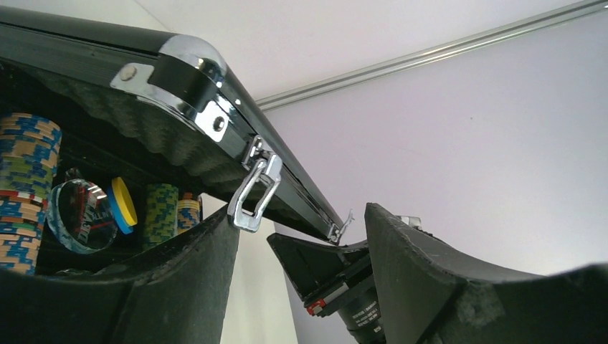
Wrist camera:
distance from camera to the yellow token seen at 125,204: 11.2in
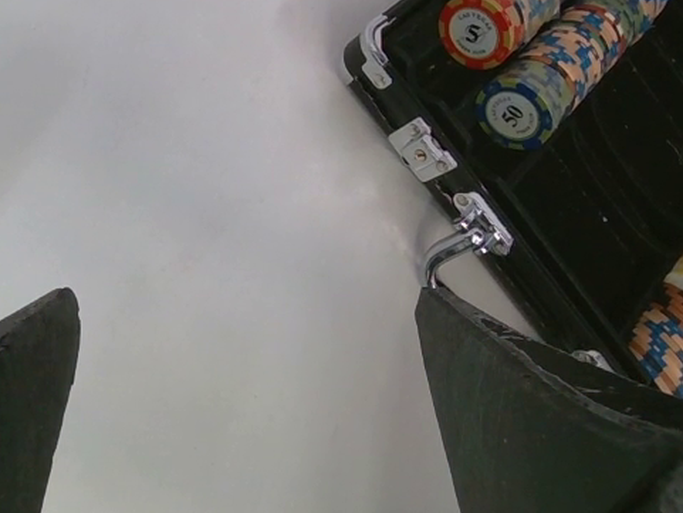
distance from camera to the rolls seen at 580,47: 12.4in
